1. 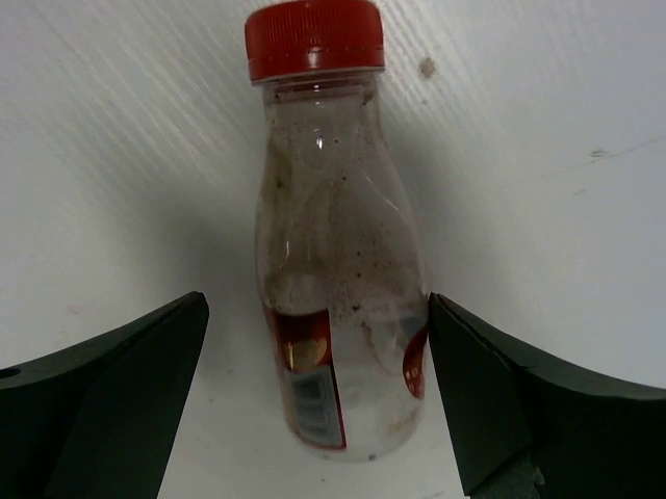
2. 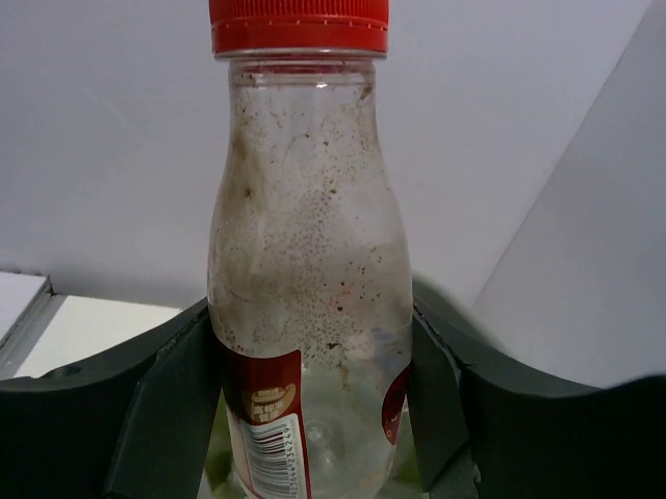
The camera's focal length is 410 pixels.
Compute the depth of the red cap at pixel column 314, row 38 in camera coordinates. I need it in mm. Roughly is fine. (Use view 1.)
105 millimeters.
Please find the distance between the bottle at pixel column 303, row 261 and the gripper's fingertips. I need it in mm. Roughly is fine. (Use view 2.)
56 millimeters.
